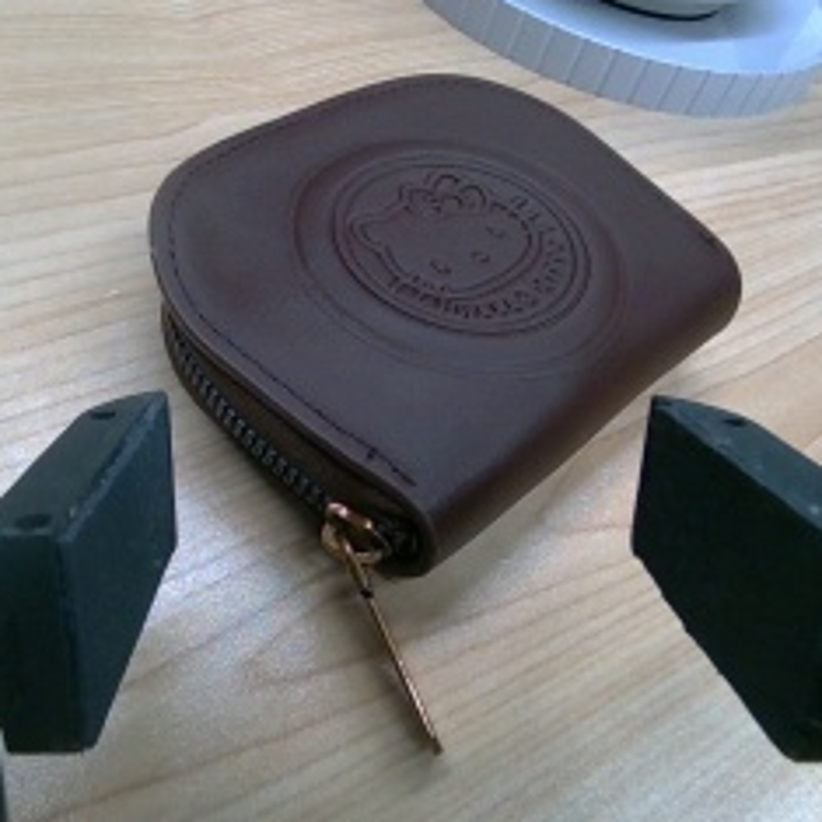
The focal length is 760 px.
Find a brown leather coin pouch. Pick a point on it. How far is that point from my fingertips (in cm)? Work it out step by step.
Where the fingertips would meet: pixel (397, 453), depth: about 11.4 cm
Brown leather coin pouch: pixel (438, 278), depth: about 13.4 cm
Ahead = object depth - fingertip depth = 13.4 - 11.4 = 2.0 cm
Right of the fingertips: about 0.9 cm
Down from the fingertips: about -3.0 cm
Straight-line distance = sqrt(ahead^2 + right^2 + down^2) = sqrt(2.0^2 + 0.9^2 + (-3.0)^2) = 3.7 cm
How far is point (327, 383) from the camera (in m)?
0.119
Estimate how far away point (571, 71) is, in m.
0.238
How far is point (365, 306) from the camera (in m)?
0.128
